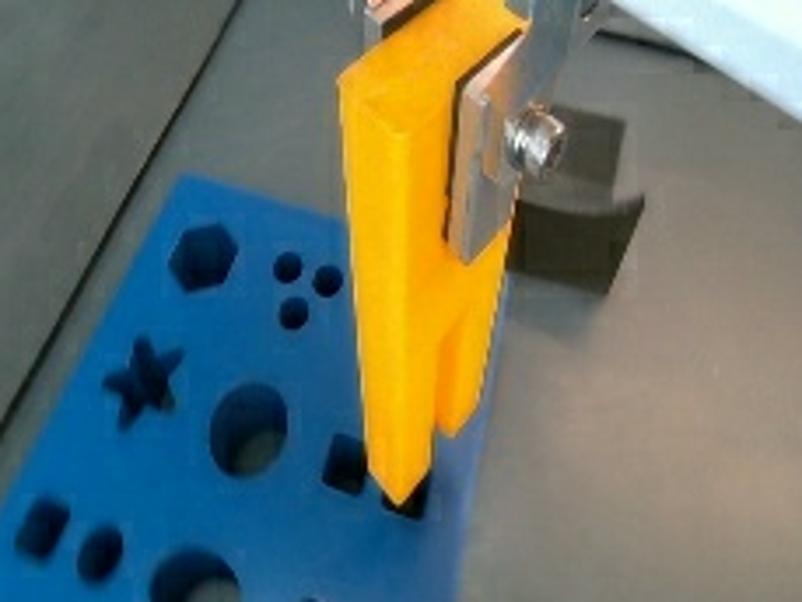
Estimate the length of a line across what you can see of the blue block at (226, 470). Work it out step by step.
True size ≈ 22.8 cm
Opposite edges: (63, 389), (458, 586)
Size in the image = √((458 − 63)² + (586 − 389)²) = 441 px
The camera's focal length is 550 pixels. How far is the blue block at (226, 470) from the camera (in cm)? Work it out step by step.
Depth = focal length × true size / size in the image = 550 × 22.8 / 441 = 28.4 cm
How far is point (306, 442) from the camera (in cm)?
29.2
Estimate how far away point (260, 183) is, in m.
0.436
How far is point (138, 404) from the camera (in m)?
0.322
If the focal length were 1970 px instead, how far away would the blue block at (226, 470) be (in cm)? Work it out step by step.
Depth = focal length × true size / size in the image = 1970 × 22.8 / 441 = 101.9 cm
